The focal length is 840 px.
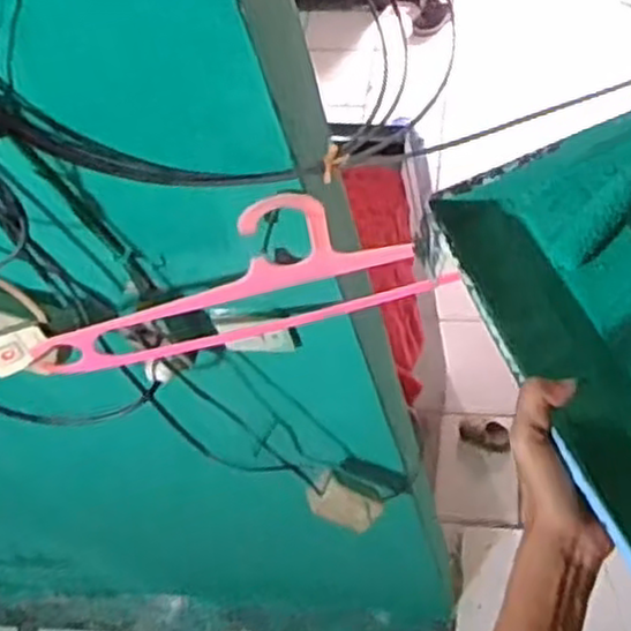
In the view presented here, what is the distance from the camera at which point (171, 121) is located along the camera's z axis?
68.5 cm

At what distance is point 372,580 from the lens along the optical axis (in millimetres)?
2155

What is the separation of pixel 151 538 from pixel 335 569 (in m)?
0.494

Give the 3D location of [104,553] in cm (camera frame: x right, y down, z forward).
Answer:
(-52.1, 59.7, 239.2)

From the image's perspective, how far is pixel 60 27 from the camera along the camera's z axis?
1.991 ft

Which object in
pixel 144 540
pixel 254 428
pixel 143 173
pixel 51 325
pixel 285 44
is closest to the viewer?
pixel 285 44

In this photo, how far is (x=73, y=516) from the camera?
2.350 metres

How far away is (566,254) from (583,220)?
3.2 centimetres

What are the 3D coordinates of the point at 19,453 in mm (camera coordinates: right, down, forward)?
(-635, 291, 2056)

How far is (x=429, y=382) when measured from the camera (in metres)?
2.176

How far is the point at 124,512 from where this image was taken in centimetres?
232.1

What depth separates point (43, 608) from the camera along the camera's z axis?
2.467 metres

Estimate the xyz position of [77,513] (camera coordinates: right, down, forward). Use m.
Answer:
(-0.580, 0.487, 2.351)

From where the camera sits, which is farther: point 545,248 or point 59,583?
point 59,583

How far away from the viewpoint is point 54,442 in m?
2.066

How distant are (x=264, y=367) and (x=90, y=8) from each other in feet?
2.056

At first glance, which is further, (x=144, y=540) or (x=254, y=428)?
(x=144, y=540)

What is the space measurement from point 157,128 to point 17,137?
10.8cm

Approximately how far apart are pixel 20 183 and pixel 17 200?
14mm

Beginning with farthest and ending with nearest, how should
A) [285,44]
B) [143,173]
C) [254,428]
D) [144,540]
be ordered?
[144,540] → [254,428] → [143,173] → [285,44]

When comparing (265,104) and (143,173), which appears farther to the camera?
(143,173)

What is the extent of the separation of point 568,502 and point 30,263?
1.844 ft

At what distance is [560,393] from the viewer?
0.504m
